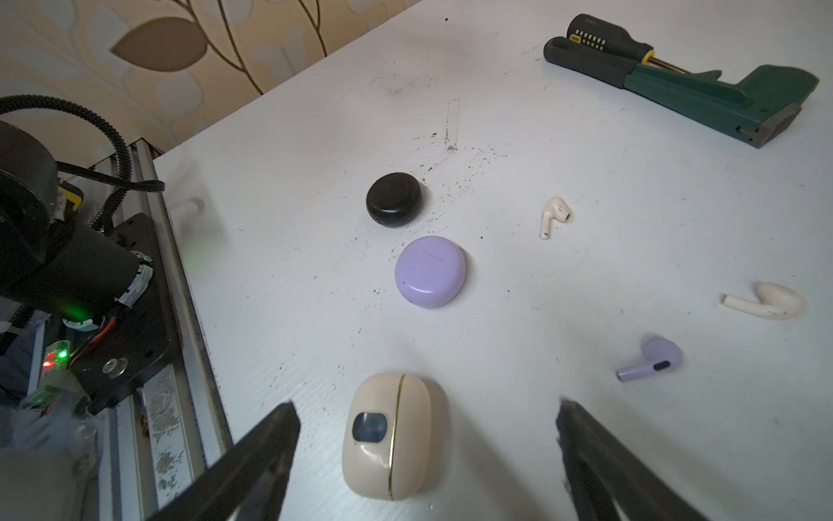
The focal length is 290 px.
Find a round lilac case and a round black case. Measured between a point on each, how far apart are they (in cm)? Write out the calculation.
Round lilac case: at (430, 270), depth ≈ 19.4 cm
Round black case: at (395, 199), depth ≈ 24.1 cm
Difference in the image plane ≈ 6.0 cm
Depth difference = 24.1 − 19.4 = 4.7 cm
Distance = √(difference in the image plane² + depth difference²) = √(6.0² + 4.7²) = 7.6 cm
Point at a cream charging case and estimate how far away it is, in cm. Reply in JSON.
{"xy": [388, 433], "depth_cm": 14.1}
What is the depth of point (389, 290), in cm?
21.7
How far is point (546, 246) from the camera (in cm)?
20.9
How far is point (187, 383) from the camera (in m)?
0.214
